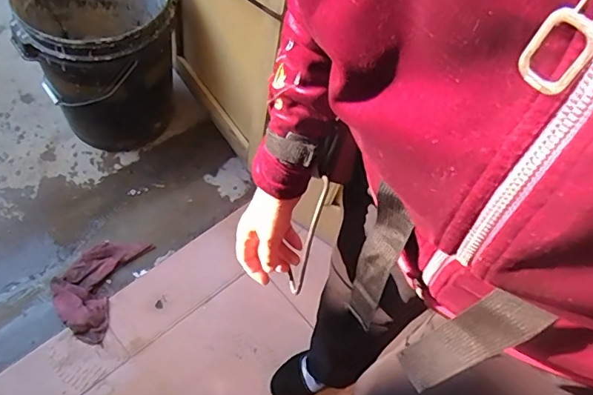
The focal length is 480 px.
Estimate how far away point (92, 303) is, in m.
1.12
